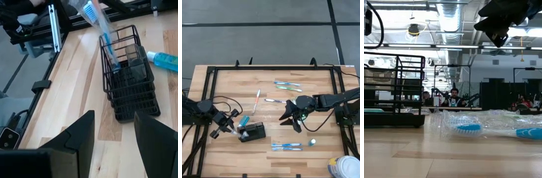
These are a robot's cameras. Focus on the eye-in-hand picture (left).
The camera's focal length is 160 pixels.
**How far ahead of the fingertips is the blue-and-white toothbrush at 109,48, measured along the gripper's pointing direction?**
Looks like 22.6 centimeters.

